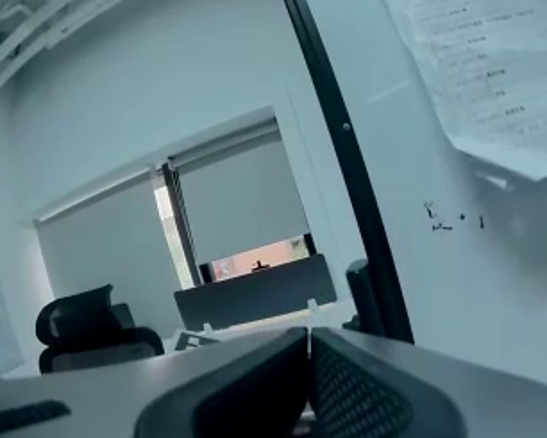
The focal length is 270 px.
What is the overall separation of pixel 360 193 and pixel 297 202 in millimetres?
1276

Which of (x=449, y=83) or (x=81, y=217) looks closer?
(x=449, y=83)

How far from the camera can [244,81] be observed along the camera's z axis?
1.360 metres

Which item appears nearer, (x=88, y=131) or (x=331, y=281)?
(x=331, y=281)

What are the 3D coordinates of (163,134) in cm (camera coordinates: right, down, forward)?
(-63.6, -47.2, 146.6)

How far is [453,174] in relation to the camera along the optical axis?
0.176 metres

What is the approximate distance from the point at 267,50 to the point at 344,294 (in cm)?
133.2

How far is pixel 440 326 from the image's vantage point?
0.633 ft

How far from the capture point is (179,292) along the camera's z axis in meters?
1.346

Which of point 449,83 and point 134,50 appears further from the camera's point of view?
point 134,50

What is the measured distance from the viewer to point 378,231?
207 millimetres

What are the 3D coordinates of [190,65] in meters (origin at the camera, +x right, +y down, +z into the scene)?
(-0.498, -0.879, 1.409)

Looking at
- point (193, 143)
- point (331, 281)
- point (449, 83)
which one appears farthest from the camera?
point (193, 143)

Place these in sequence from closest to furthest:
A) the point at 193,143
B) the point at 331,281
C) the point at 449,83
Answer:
the point at 449,83, the point at 331,281, the point at 193,143

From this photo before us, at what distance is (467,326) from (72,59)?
247.9cm

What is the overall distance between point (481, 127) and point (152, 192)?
1.723 m

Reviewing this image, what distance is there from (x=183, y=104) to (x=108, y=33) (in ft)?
2.964

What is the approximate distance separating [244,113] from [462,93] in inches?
52.74

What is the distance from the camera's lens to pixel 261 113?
4.541ft

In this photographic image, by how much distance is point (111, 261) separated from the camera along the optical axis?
171.1 cm

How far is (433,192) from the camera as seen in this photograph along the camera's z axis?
184 millimetres

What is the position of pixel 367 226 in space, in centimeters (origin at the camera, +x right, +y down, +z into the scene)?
(7.6, 0.6, 21.1)

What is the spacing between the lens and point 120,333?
727 millimetres
